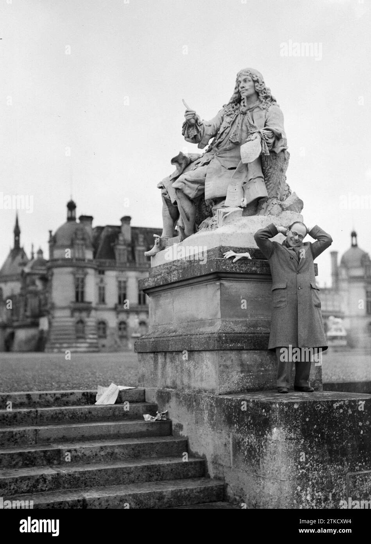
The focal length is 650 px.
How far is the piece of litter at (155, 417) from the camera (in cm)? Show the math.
Edges: (143, 418), (167, 415)
True span ~ 26.4 cm
Span in pixels = sqrt((167 - 143)**2 + (418 - 415)**2) = 24 px
Distance = focal length * true span / span in pixels = 650 * 26.4 / 24 = 715.0 cm
